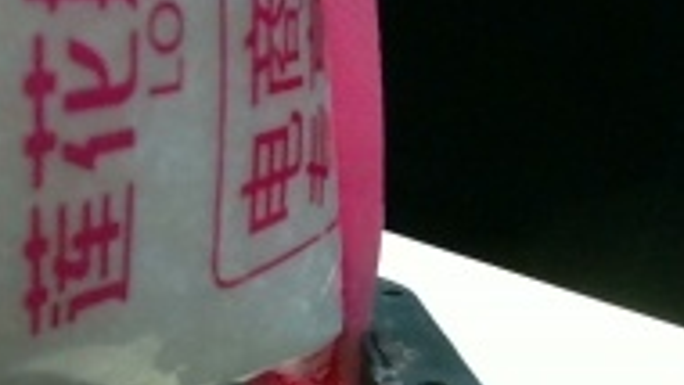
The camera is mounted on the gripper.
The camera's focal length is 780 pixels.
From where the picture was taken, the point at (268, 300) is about 8 centimeters away.
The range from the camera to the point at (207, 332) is 7 centimeters.
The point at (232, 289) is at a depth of 7 centimeters.
